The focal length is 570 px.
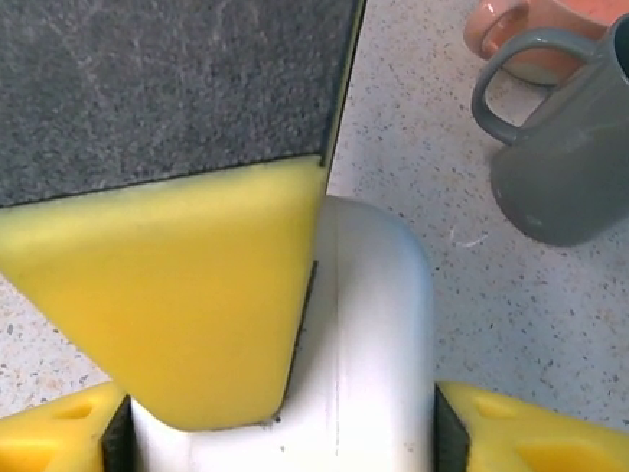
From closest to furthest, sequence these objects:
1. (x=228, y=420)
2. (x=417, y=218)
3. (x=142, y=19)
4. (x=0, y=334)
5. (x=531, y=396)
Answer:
(x=142, y=19), (x=228, y=420), (x=0, y=334), (x=531, y=396), (x=417, y=218)

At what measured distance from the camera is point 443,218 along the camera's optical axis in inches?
13.32

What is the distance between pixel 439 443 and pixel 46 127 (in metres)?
0.071

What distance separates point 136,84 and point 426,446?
6.0 cm

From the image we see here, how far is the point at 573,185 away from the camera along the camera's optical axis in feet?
0.987

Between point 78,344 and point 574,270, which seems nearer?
point 78,344

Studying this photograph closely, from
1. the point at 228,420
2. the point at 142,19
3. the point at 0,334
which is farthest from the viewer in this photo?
the point at 0,334

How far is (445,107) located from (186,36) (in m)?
0.349

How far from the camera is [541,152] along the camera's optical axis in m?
0.308

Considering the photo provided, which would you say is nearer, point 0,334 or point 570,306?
point 0,334

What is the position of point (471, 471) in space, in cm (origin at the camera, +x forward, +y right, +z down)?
(7.4, 1.9, 2.9)

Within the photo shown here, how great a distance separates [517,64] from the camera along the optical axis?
0.381 m

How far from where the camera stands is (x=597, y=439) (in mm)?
73

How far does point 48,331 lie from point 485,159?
0.273 metres

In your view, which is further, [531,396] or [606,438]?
[531,396]

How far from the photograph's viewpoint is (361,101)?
36.2 centimetres

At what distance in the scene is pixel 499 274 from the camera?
331 mm

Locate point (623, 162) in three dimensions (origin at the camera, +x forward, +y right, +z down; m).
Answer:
(0.274, 0.146, -0.035)

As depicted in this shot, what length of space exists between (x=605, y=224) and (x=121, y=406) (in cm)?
31.1

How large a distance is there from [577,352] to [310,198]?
0.313 m

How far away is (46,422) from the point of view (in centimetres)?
7.4

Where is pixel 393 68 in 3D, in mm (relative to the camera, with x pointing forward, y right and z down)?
(382, 53, -114)

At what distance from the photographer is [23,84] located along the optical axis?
0.165 ft
